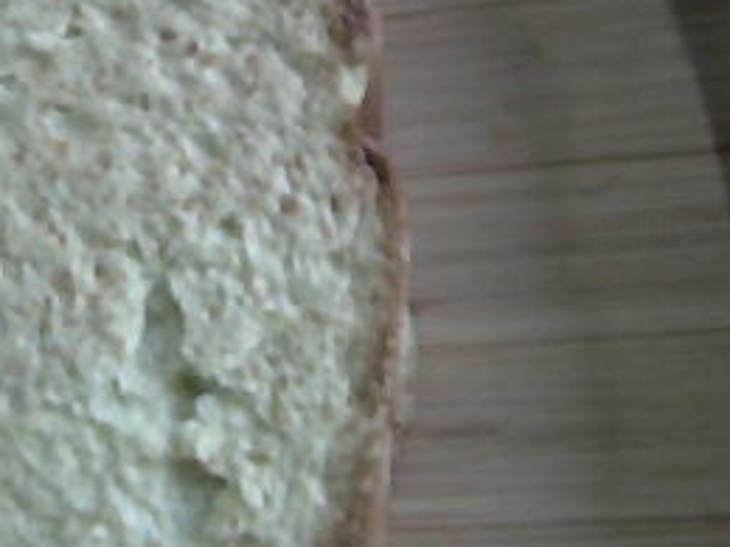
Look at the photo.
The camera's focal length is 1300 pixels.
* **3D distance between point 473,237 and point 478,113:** 1.7 cm
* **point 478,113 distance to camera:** 17.6 cm
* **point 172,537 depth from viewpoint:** 15.6 cm
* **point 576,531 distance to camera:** 17.3 cm
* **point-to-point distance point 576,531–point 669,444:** 1.6 cm
